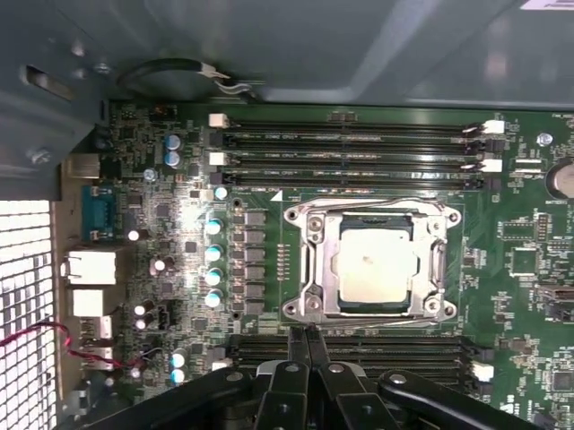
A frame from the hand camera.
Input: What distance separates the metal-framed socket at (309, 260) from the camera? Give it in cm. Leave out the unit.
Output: 20.7
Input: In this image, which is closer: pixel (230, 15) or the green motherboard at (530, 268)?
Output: pixel (230, 15)
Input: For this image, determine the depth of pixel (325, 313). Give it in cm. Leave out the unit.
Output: 20.7
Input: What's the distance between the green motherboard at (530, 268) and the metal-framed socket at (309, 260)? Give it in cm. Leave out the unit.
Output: 13.5
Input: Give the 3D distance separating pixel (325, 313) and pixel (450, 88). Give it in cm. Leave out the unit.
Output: 13.7
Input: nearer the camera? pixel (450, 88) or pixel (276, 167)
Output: pixel (450, 88)
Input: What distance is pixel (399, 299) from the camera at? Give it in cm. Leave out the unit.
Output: 20.6
